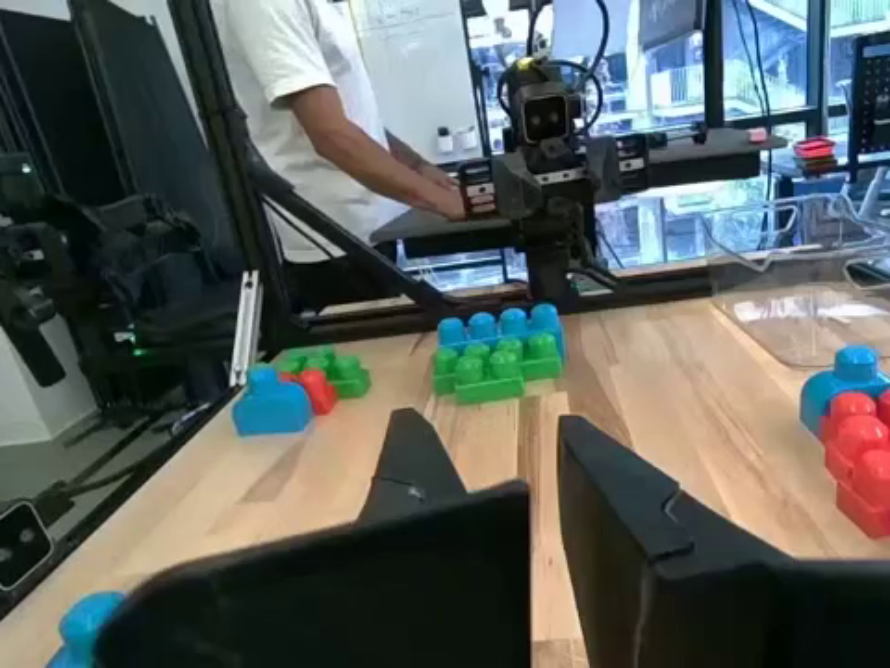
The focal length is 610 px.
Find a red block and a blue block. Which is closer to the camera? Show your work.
Red block: at (870, 492), depth ≈ 32.5 cm
Blue block: at (857, 377), depth ≈ 41.3 cm
Depths: 32.5 < 41.3
Closer: red block
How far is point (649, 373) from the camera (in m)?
0.57
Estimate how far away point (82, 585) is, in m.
0.39
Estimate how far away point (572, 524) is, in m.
0.09
